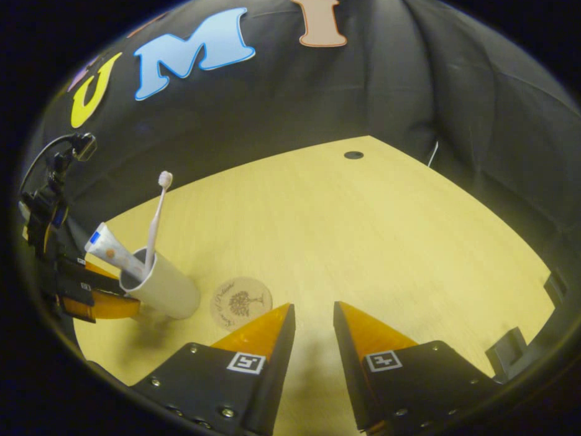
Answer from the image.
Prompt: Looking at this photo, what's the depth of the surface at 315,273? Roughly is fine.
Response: The surface at 315,273 lies at roughly 10 in from the camera.

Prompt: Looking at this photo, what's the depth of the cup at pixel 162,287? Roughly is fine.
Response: The cup at pixel 162,287 lies at roughly 7 in from the camera.

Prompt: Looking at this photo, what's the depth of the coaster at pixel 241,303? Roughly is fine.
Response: The coaster at pixel 241,303 lies at roughly 9 in from the camera.

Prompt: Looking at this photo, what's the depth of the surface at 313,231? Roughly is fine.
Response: The surface at 313,231 lies at roughly 12 in from the camera.

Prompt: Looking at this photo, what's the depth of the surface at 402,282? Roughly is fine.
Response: The surface at 402,282 lies at roughly 8 in from the camera.

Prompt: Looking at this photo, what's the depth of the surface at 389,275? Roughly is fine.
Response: The surface at 389,275 lies at roughly 8 in from the camera.

